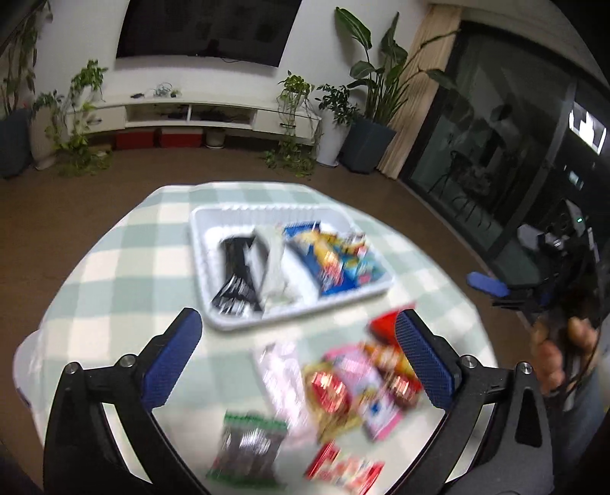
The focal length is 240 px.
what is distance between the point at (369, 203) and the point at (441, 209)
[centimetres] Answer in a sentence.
The distance is about 110.7 cm.
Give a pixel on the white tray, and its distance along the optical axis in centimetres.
(201, 243), 30.1 cm
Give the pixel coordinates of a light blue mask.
I can't tell, because I don't see any light blue mask.
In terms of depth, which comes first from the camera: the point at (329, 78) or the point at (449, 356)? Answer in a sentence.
The point at (449, 356) sits closer.
